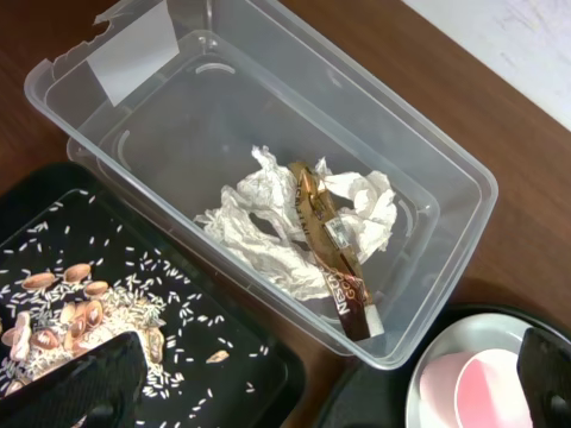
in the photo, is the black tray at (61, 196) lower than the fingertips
no
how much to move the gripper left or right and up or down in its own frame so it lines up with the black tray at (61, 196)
left: 23.4 centimeters and down: 5.8 centimeters
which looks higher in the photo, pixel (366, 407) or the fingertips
the fingertips
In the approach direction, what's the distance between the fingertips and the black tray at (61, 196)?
23.0 centimeters
